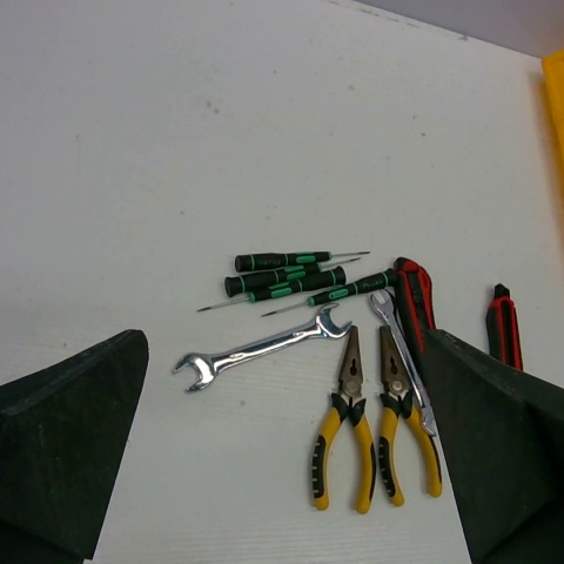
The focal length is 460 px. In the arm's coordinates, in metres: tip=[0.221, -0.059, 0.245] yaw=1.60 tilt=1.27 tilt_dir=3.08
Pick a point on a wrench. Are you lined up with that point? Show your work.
Wrench: pixel (208, 364)
Where the gripper would land, going straight down: (209, 416)
Offset right in the picture ≈ -0.003 m
Offset up in the picture ≈ 0.043 m
Picture right, in the arm's axes = (cos(yaw), sin(yaw)) = (cos(1.60), sin(1.60)) = (-0.029, 1.000)
Picture up, in the arm's axes = (-sin(yaw), cos(yaw)) = (-1.000, -0.029)
Move = offset right × picture right + offset up × picture up = -0.003 × (-0.029, 1.000) + 0.043 × (-1.000, -0.029) = (-0.043, -0.004) m
Goal = tip + move = (0.221, -0.059) + (-0.043, -0.004) = (0.178, -0.063) m
Distance to move = √((-0.043)² + (-0.004)²) = 0.043 m
Lined up (within 0.02 m)? 0.043 ≥ 0.02, so no
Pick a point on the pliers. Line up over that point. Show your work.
Pliers: pixel (347, 404)
Where the gripper would land, going straight down: (209, 416)
Offset right in the picture ≈ 0.121 m
Offset up in the picture ≈ 0.012 m
Picture right, in the arm's axes = (cos(yaw), sin(yaw)) = (cos(1.60), sin(1.60)) = (-0.029, 1.000)
Picture up, in the arm's axes = (-sin(yaw), cos(yaw)) = (-1.000, -0.029)
Move = offset right × picture right + offset up × picture up = 0.121 × (-0.029, 1.000) + 0.012 × (-1.000, -0.029) = (-0.016, 0.121) m
Goal = tip + move = (0.221, -0.059) + (-0.016, 0.121) = (0.205, 0.062) m
Distance to move = √((-0.016)² + 0.121²) = 0.122 m
Lined up to begin with (within 0.02 m)? 0.122 ≥ 0.02, so no
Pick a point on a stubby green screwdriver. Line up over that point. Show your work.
Stubby green screwdriver: pixel (373, 282)
Where the gripper would land, going straight down: (209, 416)
Offset right in the picture ≈ 0.153 m
Offset up in the picture ≈ 0.133 m
Picture right, in the arm's axes = (cos(yaw), sin(yaw)) = (cos(1.60), sin(1.60)) = (-0.029, 1.000)
Picture up, in the arm's axes = (-sin(yaw), cos(yaw)) = (-1.000, -0.029)
Move = offset right × picture right + offset up × picture up = 0.153 × (-0.029, 1.000) + 0.133 × (-1.000, -0.029) = (-0.137, 0.149) m
Goal = tip + move = (0.221, -0.059) + (-0.137, 0.149) = (0.084, 0.090) m
Distance to move = √((-0.137)² + 0.149²) = 0.202 m
Lined up to begin with (within 0.02 m)? 0.202 ≥ 0.02, so no
